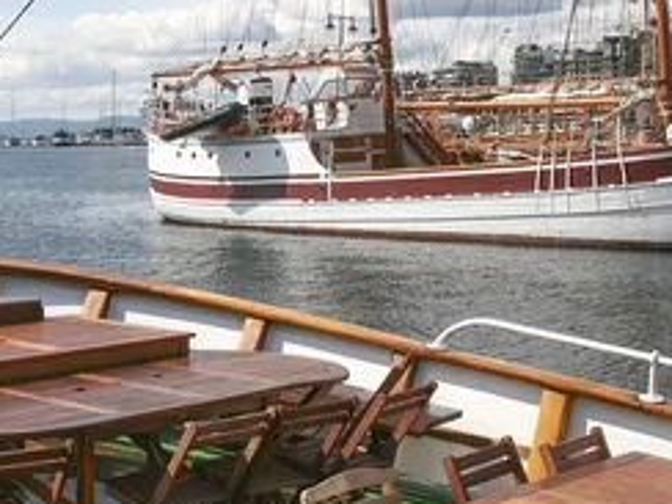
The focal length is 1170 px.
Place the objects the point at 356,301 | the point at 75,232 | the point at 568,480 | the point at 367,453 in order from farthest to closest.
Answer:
the point at 75,232, the point at 356,301, the point at 367,453, the point at 568,480

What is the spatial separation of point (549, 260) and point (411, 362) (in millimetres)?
32211

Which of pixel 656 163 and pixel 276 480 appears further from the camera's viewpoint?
pixel 656 163

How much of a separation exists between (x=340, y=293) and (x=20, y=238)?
73.3 ft

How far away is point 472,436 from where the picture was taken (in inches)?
288

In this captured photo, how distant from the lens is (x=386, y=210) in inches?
1756

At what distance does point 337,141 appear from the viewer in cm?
4688

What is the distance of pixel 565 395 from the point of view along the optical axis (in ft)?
22.7

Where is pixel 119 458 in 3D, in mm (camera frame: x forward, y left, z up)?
(8158, 1520, -1450)

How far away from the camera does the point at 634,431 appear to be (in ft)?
22.0

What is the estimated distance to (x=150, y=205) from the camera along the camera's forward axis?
68.8 metres

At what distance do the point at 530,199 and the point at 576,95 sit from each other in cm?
803

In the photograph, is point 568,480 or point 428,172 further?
point 428,172

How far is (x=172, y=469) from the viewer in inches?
202

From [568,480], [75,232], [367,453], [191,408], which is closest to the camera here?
[568,480]

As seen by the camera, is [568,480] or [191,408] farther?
[191,408]

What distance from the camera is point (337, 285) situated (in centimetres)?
3381

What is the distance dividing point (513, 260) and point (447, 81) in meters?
29.3

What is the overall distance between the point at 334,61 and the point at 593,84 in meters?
10.5

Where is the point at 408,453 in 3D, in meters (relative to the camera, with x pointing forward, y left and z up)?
(7.54, -0.46, -1.28)

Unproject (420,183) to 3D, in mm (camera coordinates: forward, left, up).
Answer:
(43642, -3076, 2561)

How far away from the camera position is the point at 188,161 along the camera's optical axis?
51.4m

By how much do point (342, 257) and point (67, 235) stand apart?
1622 cm
